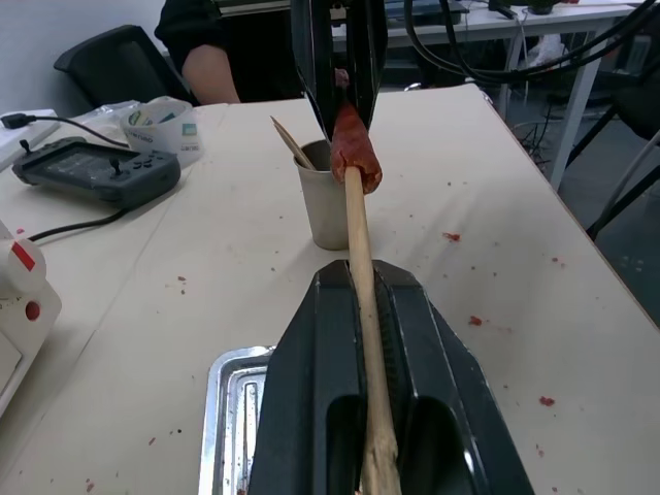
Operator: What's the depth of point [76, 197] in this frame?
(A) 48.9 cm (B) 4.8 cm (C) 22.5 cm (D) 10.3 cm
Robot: A
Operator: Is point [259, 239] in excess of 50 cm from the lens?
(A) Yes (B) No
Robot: B
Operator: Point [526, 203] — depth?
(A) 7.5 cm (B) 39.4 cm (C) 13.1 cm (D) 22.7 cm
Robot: B
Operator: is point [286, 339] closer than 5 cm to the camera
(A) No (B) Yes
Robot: A
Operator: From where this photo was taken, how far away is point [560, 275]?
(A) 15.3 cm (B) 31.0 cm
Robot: B
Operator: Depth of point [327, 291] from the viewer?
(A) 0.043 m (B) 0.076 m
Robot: B
